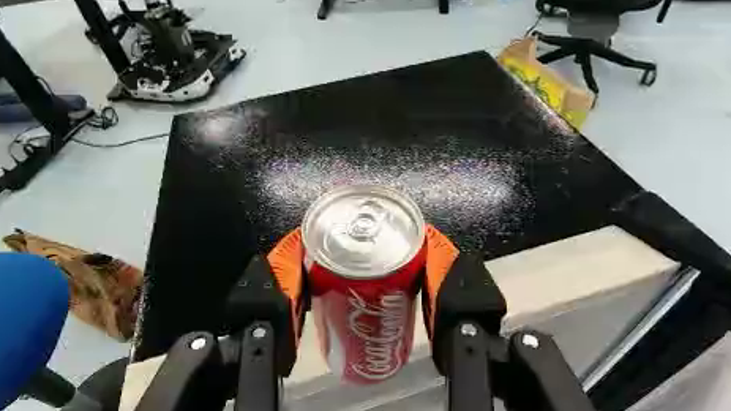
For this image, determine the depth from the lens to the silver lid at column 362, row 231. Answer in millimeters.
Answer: 170 mm
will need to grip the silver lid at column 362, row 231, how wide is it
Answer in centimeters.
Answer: 5.5 cm
